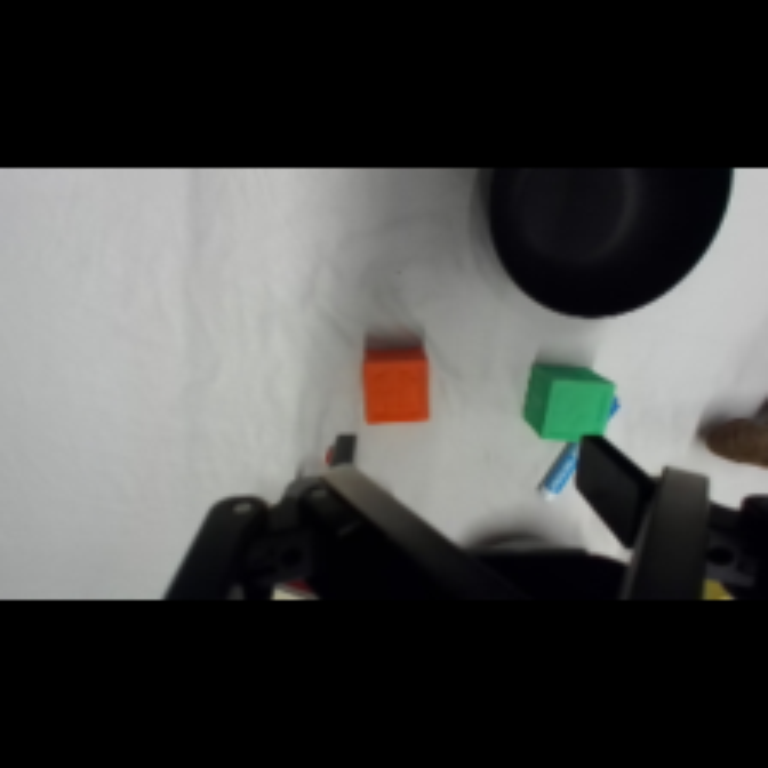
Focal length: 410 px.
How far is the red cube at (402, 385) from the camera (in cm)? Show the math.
Real size ~ 5.3 cm
Edge pixels: (365, 385), (426, 385)
Apparent size = 426 - 365 = 61 px
Distance = focal length * real size / apparent size = 410 * 5.3 / 61 = 35.6 cm
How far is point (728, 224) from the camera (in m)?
0.366
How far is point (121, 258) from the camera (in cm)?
36.6
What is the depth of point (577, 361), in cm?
40.1
